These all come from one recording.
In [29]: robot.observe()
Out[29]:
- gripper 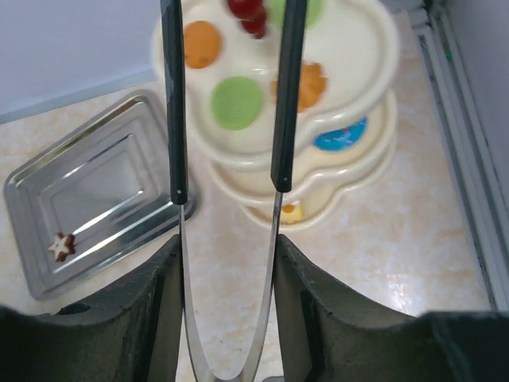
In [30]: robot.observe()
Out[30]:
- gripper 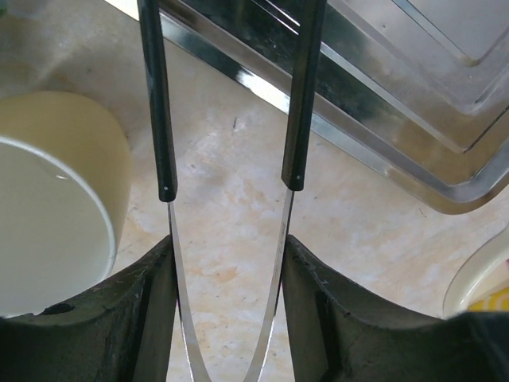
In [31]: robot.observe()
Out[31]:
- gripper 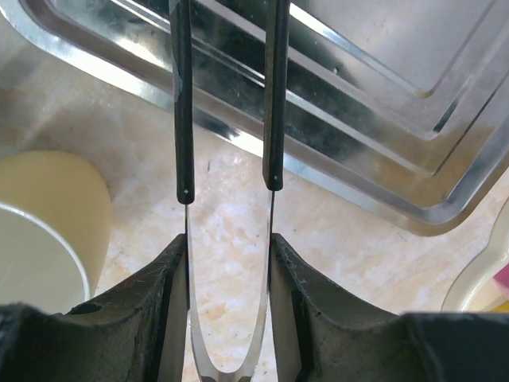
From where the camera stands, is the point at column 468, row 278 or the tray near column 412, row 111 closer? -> the tray near column 412, row 111
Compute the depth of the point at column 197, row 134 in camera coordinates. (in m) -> 0.223 meters
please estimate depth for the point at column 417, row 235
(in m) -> 0.290 meters
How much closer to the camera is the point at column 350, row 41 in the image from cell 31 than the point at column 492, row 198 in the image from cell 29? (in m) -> 0.226 meters
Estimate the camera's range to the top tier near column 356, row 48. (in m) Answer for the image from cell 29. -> 0.268 meters
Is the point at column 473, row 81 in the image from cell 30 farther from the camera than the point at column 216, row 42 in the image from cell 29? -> no
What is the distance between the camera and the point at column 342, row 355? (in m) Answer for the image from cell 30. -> 0.065 meters
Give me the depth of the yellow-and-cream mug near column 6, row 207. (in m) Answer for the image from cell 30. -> 0.163 meters
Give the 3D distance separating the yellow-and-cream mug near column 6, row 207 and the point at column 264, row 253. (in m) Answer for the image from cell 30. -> 0.175 meters
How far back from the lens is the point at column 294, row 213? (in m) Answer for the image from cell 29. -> 0.457 meters
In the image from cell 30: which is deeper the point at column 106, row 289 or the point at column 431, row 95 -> the point at column 431, row 95
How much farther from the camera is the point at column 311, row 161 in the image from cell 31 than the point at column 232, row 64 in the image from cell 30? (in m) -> 0.051 meters
